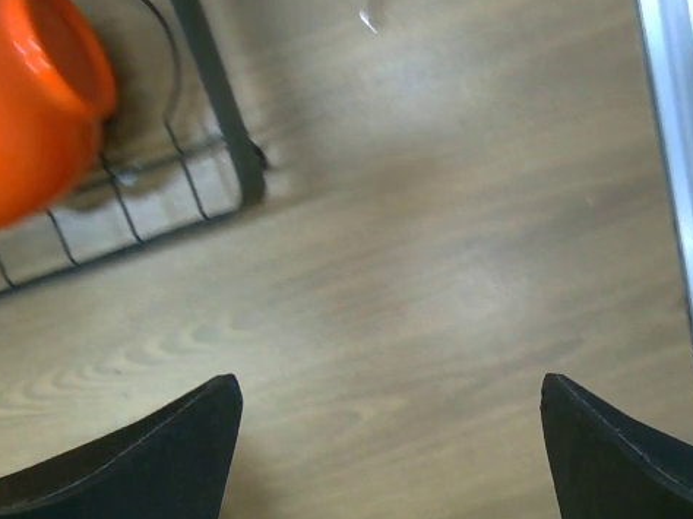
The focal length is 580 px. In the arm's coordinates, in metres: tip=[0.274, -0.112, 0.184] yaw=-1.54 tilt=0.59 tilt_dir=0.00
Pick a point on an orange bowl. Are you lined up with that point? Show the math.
Orange bowl: at (29, 97)
Spot straight below the gripper: (393, 263)
Gap right in the image: about -0.127 m
Gap up in the image: about 0.079 m
Image right, in the arm's axes = (cos(yaw), sin(yaw)) = (cos(-1.54), sin(-1.54)) = (0.031, -1.000)
Image up, in the arm's axes = (-sin(yaw), cos(yaw)) = (1.000, 0.031)
Move = gap right * image right + gap up * image up = -0.127 * (0.031, -1.000) + 0.079 * (1.000, 0.031) = (0.075, 0.129) m
New position = tip + move = (0.274, -0.112) + (0.075, 0.129) = (0.349, 0.017) m
Length of the move = sqrt(0.075^2 + 0.129^2) = 0.149 m
Lined up (within 0.02 m)? 0.149 >= 0.02, so no
